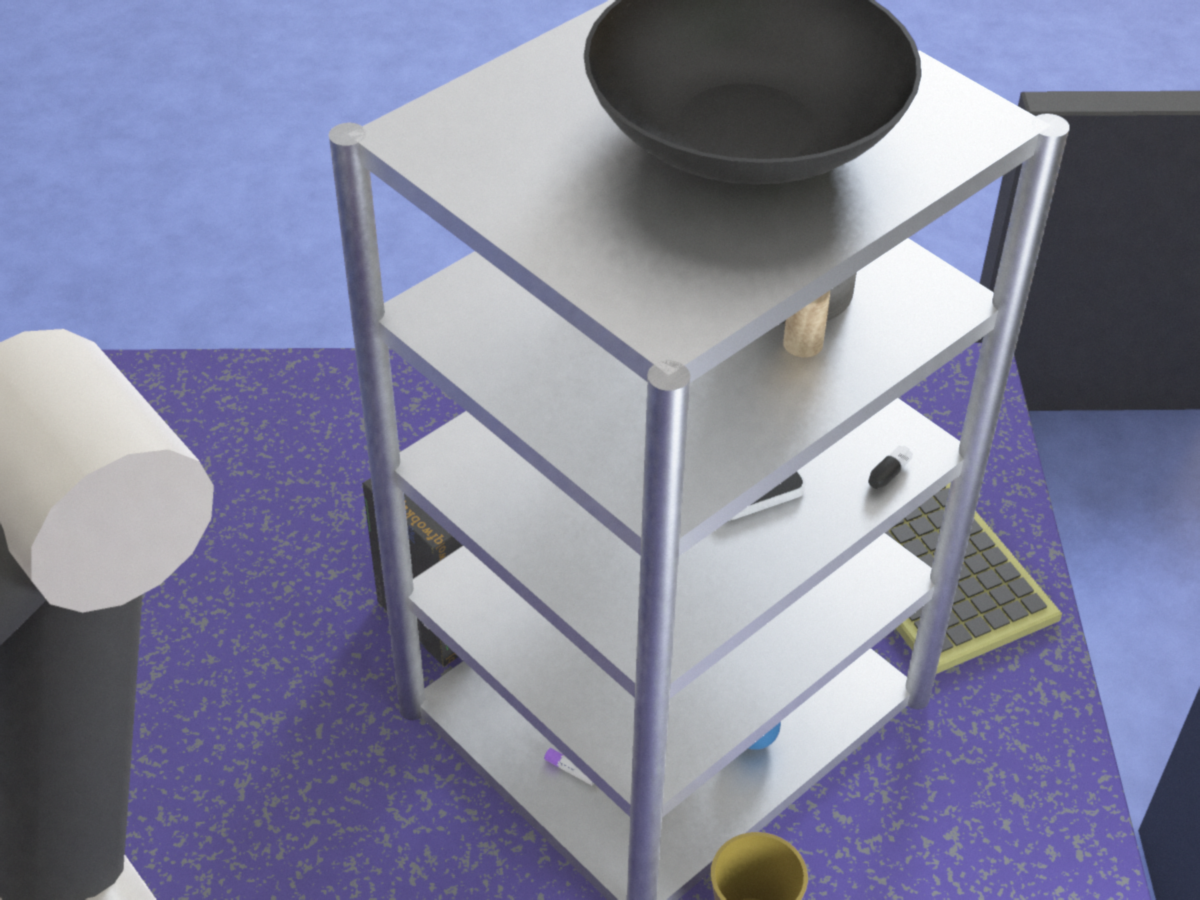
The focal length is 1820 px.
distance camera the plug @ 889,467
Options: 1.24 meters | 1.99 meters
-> 1.24 meters
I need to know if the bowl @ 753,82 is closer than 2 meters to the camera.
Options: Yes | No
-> Yes
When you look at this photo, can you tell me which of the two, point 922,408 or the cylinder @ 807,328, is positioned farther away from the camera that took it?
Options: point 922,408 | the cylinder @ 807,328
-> point 922,408
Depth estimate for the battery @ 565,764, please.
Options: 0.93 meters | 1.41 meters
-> 1.41 meters
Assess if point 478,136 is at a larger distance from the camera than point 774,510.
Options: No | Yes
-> No
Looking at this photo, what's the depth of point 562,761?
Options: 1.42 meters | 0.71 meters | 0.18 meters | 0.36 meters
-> 1.42 meters
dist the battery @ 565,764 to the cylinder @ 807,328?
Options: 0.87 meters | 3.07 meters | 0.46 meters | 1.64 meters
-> 0.46 meters
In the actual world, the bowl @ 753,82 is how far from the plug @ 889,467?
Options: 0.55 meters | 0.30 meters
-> 0.30 meters
